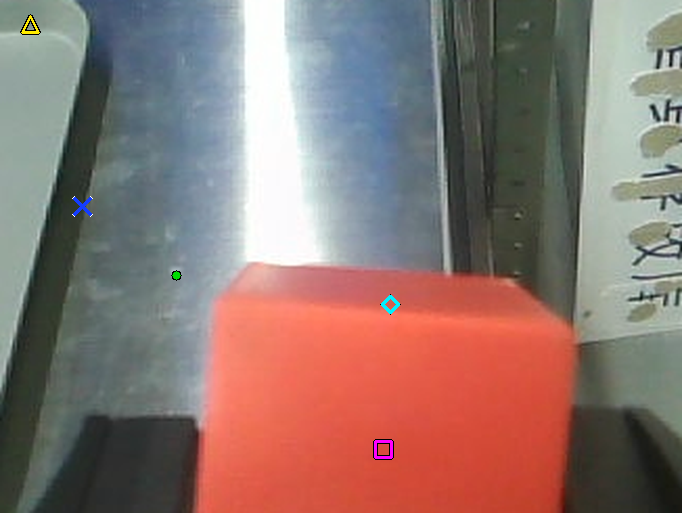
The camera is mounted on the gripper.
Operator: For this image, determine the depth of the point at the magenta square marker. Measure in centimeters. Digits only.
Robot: 9.5
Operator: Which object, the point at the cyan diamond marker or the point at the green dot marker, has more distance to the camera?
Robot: point at the green dot marker
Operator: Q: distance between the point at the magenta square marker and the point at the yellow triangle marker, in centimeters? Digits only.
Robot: 36.9
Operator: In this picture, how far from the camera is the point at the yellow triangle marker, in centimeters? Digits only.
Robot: 42.2
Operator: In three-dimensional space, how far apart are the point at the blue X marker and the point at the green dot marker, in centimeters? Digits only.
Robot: 4.9
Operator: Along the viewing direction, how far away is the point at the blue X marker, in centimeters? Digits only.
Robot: 37.3
